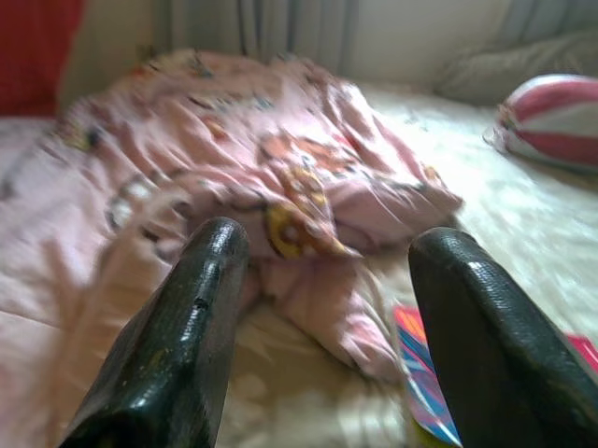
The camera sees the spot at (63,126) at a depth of 61.1 cm.
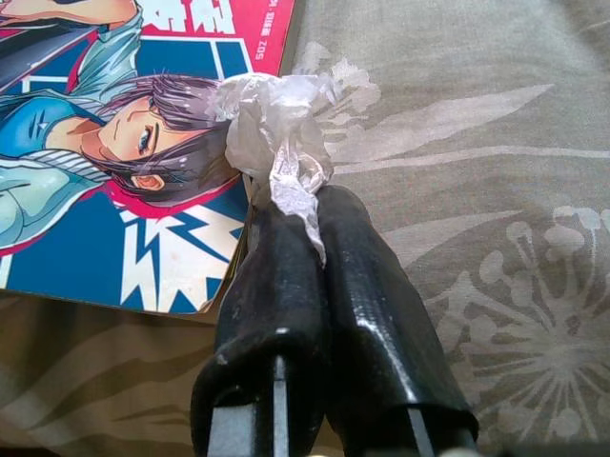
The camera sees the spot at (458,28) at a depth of 13.7 cm.
